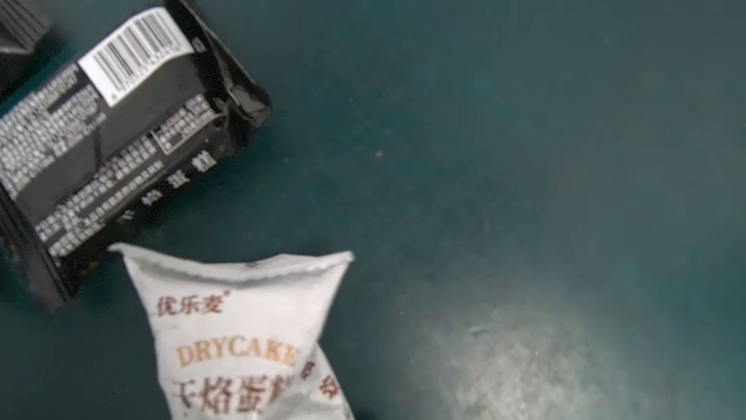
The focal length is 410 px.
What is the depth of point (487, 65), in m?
0.119
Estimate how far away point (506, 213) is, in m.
0.115
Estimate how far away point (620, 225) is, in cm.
11.3
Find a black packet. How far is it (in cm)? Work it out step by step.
Position in the image: (136, 119)
Edges: (57, 71), (164, 204)
Span in the image = √((164 - 57)² + (204 - 71)²) = 171 px
Real span ≈ 4.3 cm
Distance from the camera = focal length × real span / span in the image = 410 × 4.3 / 171 = 10.3 cm
